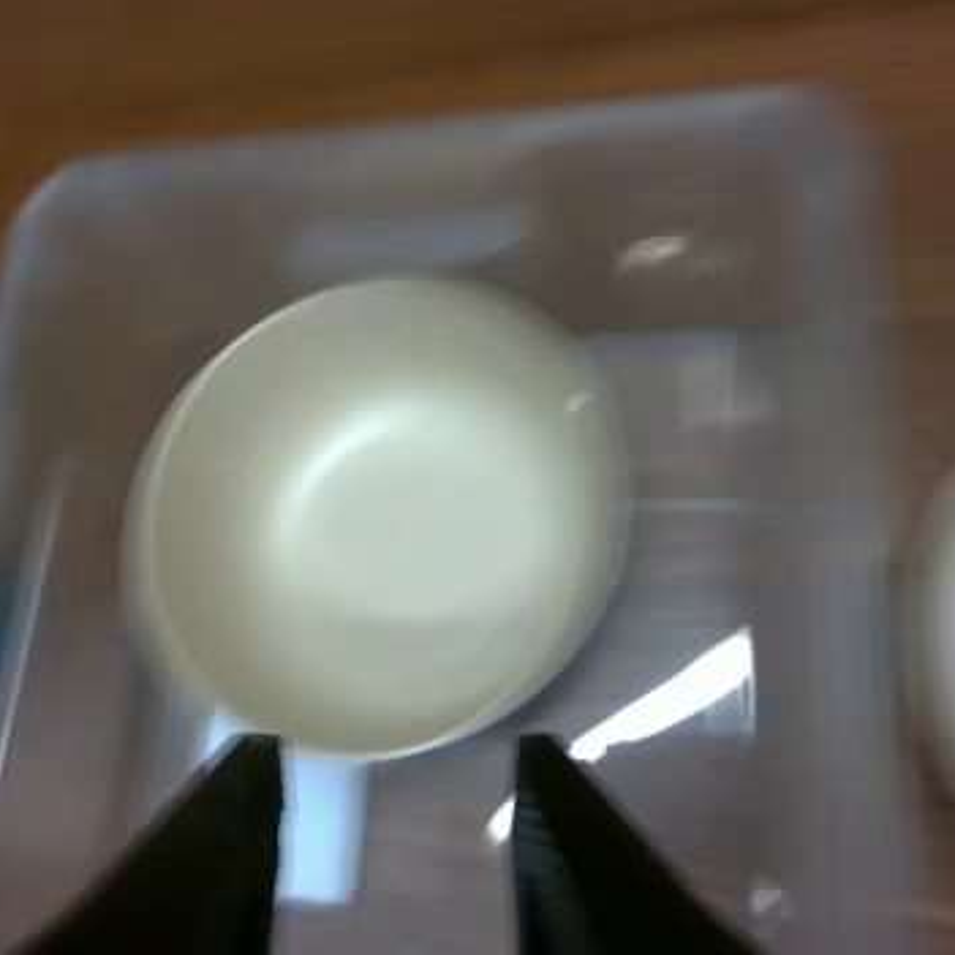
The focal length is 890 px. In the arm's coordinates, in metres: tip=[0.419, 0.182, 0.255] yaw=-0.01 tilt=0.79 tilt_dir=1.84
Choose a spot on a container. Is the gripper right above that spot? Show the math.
Container: at (665, 216)
Spot straight below the gripper: (564, 768)
Offset right in the image ≈ 0.050 m
Offset up in the image ≈ 0.179 m
Image right, in the arm's axes = (cos(yaw), sin(yaw)) = (cos(-0.01), sin(-0.01)) = (1.000, -0.010)
Image up, in the arm's axes = (-sin(yaw), cos(yaw)) = (0.010, 1.000)
Move = offset right × image right + offset up × image up = 0.050 × (1.000, -0.010) + 0.179 × (0.010, 1.000) = (0.052, 0.178) m
Goal = tip + move = (0.419, 0.182) + (0.052, 0.178) = (0.471, 0.360) m
Distance to move = √(0.052² + 0.178²) = 0.185 m
Lined up (within 0.02 m)? 0.185 ≥ 0.02, so no
